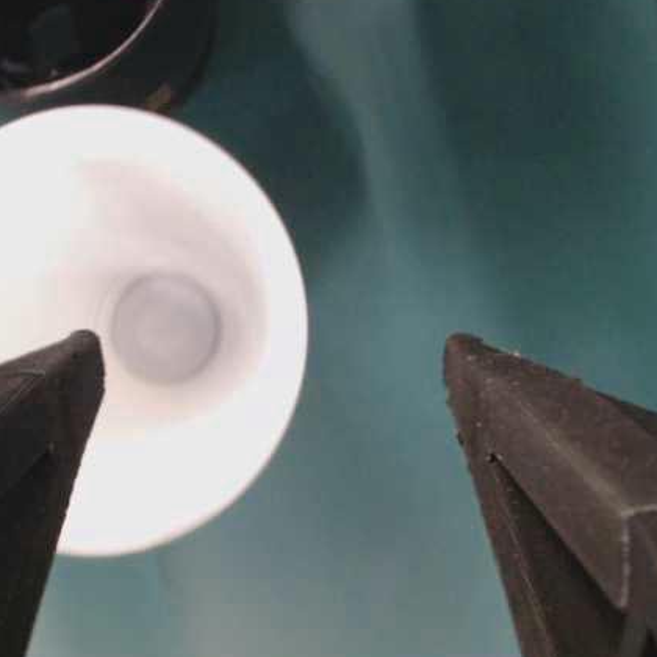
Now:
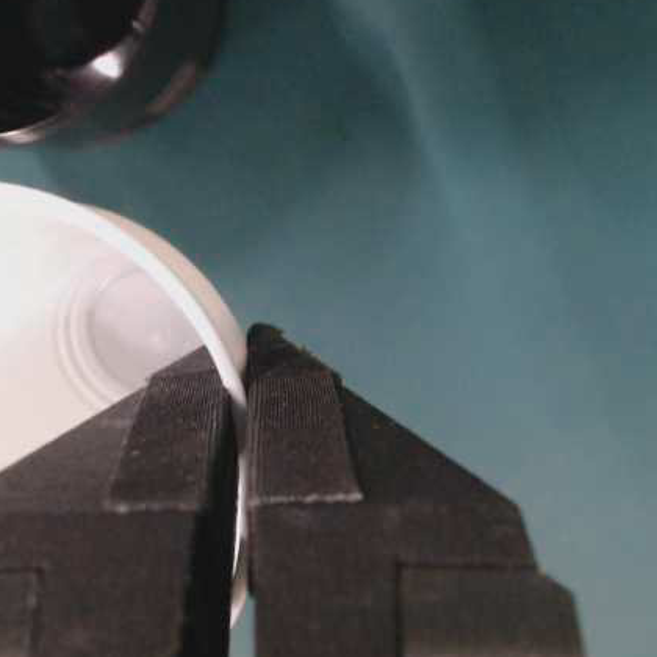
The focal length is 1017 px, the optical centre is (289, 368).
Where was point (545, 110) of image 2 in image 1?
[488, 208]
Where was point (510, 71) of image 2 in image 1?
[464, 167]
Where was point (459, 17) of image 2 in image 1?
[426, 110]
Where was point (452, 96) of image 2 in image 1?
[408, 178]
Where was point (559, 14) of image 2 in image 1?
[514, 126]
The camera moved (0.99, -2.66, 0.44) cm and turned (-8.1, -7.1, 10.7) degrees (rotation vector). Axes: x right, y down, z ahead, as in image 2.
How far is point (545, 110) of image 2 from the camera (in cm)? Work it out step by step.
Match in image 1: (488, 208)
Lens distortion: small
With the camera's turn undone = (488, 208) rotated by (8.1, 7.1, -10.7) degrees = (582, 0)
Shift in y = 0 - 110 = -110 px
Pixels from centre = 0 - 368 = -368 px
Depth = (focal length × move down - pixels from centre × move ahead) / shift = (1017 × (-2.66) - (-368) × 0.44) / (-110) = (-2705.22 - (-161.92)) / (-110) = -2543.3 / (-110) = 23.1 cm
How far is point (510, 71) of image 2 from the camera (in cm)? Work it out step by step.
Match in image 1: (464, 167)
Lens distortion: small
With the camera's turn undone = (464, 167) rotated by (8.1, 7.1, -10.7) degrees = (549, -39)
Shift in y = -39 - 71 = -110 px
Pixels from centre = -39 - 368 = -407 px
Depth = (focal length × move down - pixels from centre × move ahead) / shift = (1017 × (-2.66) - (-407) × 0.44) / (-110) = (-2705.22 - (-179.08)) / (-110) = -2526.14 / (-110) = 23.0 cm
